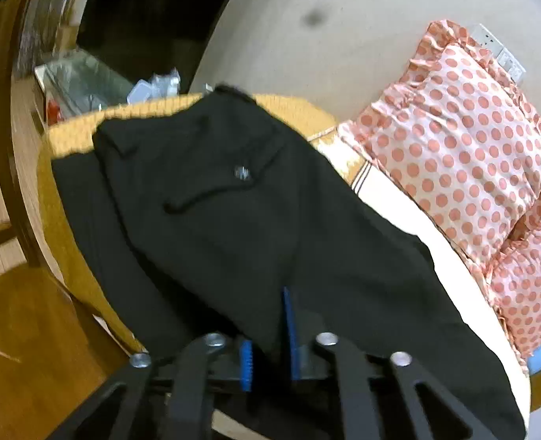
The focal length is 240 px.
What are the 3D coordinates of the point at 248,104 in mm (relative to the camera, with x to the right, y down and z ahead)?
(-23, -121, 233)

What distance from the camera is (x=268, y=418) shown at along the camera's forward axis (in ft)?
0.294

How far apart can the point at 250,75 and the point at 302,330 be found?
29.98 inches

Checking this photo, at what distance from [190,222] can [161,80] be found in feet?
1.989

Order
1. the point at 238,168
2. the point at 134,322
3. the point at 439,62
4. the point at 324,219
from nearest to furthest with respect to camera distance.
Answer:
the point at 134,322 → the point at 238,168 → the point at 324,219 → the point at 439,62

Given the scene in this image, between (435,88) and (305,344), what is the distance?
551 millimetres

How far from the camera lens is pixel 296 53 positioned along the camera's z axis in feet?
1.852

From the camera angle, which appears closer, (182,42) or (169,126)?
(169,126)

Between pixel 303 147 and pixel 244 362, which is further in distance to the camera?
pixel 303 147

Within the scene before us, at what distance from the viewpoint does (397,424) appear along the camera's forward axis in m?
0.041

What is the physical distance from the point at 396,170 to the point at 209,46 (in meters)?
0.728

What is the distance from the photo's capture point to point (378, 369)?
0.063 m

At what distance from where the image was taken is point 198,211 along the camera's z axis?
135mm

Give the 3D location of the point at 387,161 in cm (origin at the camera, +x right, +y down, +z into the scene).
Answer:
(24.0, -12.4, 44.9)

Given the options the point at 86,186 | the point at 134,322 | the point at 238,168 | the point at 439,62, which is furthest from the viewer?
the point at 439,62

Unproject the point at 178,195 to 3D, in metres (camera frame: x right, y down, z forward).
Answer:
(-0.054, -0.015, 0.135)

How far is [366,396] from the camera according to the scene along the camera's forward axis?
0.047m

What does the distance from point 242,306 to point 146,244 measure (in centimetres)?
5.9

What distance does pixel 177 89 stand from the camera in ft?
1.870

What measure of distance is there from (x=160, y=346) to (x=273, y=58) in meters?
0.740

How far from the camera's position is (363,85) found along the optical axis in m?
0.520

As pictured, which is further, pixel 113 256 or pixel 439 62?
pixel 439 62

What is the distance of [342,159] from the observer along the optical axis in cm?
37.8
